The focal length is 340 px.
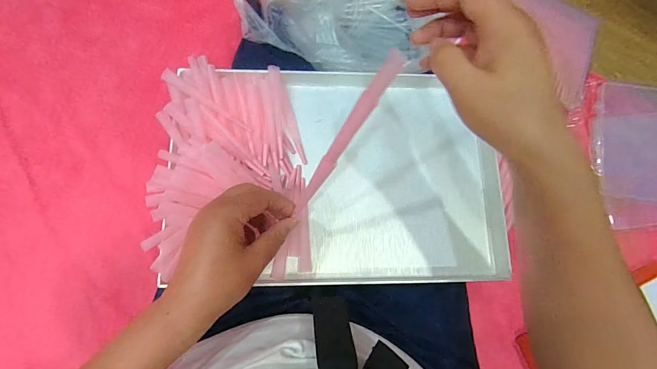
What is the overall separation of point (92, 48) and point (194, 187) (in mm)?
368

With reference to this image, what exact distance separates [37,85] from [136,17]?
18.8 centimetres

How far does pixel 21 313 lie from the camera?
1.644 feet

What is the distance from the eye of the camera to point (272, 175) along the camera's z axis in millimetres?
401

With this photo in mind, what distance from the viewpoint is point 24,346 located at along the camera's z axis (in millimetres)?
506

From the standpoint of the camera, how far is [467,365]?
15.35 inches

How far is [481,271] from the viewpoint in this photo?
1.317 feet

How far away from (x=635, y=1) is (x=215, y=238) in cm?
88.2

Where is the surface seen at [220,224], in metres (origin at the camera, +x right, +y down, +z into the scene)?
(-0.086, 0.032, 0.273)

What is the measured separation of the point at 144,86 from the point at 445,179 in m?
0.485

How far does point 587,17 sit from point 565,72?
111mm

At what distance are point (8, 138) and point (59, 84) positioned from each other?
11.1 centimetres

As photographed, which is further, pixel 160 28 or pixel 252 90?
pixel 160 28

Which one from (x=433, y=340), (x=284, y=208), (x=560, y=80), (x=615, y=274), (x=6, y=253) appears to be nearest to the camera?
(x=615, y=274)

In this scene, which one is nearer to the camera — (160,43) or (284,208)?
(284,208)

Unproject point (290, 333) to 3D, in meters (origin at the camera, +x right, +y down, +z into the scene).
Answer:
(-0.035, 0.139, 0.316)

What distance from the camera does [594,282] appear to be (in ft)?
0.740

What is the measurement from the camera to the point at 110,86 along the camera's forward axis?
54.1 centimetres

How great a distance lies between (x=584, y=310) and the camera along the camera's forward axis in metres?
0.234

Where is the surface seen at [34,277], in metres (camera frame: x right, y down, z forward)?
(-0.438, 0.138, 0.507)

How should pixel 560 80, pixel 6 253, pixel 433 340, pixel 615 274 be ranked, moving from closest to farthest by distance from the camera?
pixel 615 274 < pixel 433 340 < pixel 6 253 < pixel 560 80

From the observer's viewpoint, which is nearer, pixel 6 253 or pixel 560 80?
pixel 6 253

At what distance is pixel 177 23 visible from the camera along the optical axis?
56.1 cm
